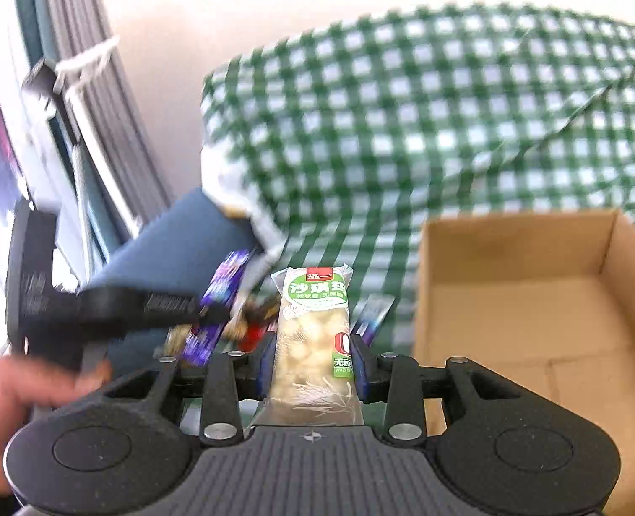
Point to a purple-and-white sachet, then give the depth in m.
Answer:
[373, 317], 0.420 m

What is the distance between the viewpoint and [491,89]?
0.461 m

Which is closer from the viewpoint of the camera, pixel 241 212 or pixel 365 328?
pixel 365 328

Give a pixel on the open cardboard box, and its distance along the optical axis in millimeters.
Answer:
(526, 321), 304 millimeters

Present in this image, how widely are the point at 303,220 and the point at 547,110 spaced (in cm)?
56.1

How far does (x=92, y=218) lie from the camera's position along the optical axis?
728mm

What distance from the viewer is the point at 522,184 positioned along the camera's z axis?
0.494 meters

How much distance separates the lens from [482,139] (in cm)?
49.0

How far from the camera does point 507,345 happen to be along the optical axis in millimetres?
290

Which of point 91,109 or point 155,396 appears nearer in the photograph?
point 155,396

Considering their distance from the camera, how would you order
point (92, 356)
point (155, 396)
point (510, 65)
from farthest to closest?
point (510, 65) > point (92, 356) > point (155, 396)

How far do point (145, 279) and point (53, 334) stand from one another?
0.888 feet

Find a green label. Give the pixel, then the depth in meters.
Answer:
(317, 289), 0.152 meters

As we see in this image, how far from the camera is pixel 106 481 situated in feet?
0.110

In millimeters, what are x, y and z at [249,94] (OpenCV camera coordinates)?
(-134, -327, 558)

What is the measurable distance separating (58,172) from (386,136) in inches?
37.68

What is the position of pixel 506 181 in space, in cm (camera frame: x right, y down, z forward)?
(35.8, -14.6, 50.7)

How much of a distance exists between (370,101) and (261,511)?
2.032ft

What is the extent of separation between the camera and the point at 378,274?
49.2 centimetres

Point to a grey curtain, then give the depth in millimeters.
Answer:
(107, 124), 754 millimeters

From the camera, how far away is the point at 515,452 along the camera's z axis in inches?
1.67
